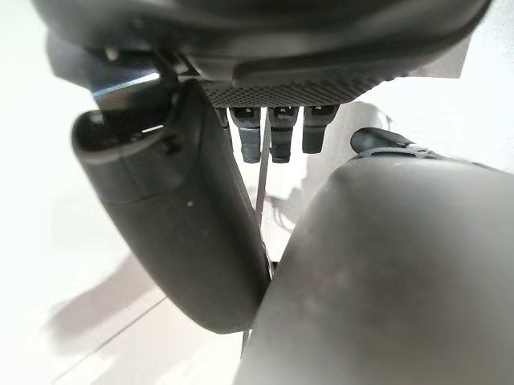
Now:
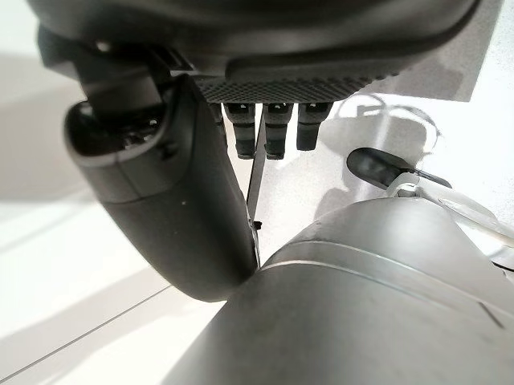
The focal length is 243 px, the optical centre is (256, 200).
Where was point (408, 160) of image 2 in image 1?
[405, 136]
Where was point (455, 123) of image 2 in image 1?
[446, 98]
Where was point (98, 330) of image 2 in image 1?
[139, 325]
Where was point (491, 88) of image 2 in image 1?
[476, 63]
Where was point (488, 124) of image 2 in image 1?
[476, 97]
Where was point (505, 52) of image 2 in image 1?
[487, 28]
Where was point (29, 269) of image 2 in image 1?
[79, 270]
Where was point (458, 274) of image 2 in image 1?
out of view
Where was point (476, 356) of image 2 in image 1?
out of view
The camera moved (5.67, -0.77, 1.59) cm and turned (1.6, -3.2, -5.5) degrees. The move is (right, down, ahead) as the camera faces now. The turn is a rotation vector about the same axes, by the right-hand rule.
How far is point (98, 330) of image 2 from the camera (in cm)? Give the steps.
In image 1: (139, 325)
Lens distortion: small
Corrected for the turn = (139, 325) rotated by (-1.6, 3.2, 5.5) degrees = (142, 319)
Parallax in x = 142 − 98 = 44 px
Pixels from centre = 142 − 256 = -114 px
Depth = (focal length × move right − pixels from centre × move ahead) ÷ parallax = (243 × 5.67 − (-114) × 1.59) ÷ 44 = (1377.81 − (-181.26)) ÷ 44 = 1559.07 ÷ 44 = 35.4 cm
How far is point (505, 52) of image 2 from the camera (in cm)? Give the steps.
In image 1: (487, 28)
Lens distortion: too large to triangulate
Depth ≈ 44.8 cm
